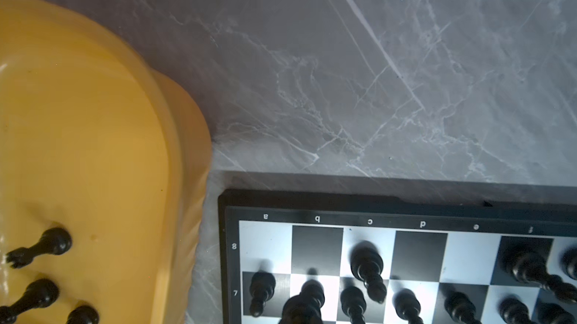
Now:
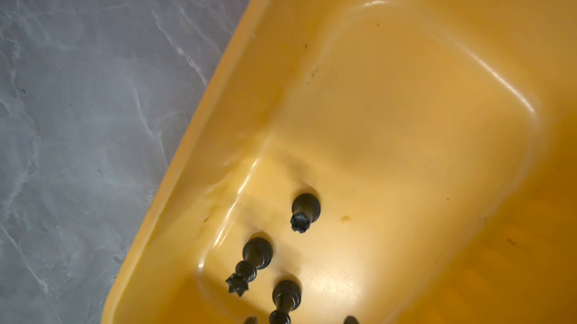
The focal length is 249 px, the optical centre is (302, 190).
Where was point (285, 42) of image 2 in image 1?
out of view
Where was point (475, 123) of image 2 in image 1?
[143, 122]
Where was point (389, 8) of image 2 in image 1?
[26, 58]
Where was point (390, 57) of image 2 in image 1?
[52, 95]
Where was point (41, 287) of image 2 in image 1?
out of view
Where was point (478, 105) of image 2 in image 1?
[136, 107]
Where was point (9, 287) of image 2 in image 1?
out of view
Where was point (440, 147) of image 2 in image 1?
[129, 151]
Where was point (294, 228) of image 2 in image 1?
[14, 265]
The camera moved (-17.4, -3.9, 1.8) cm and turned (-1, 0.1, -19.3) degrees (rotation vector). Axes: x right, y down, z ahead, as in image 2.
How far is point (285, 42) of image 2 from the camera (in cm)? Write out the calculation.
In image 1: out of view, so can't triangulate
Depth by eye ~ 10.5 cm
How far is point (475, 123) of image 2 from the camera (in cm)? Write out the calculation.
In image 1: (143, 122)
Lens distortion: small
Corrected for the turn = (143, 122) rotated by (1, -0.1, 19.3) degrees = (174, 68)
Parallax in x = 174 - 475 = -301 px
Pixels from centre = 174 - 302 = -128 px
Depth = (focal length * move right - pixels from centre * move ahead) / parallax = (249 * (-17.4) - (-128) * 1.8) / (-301) = (-4332.6 - (-230.4)) / (-301) = -4102.2 / (-301) = 13.6 cm
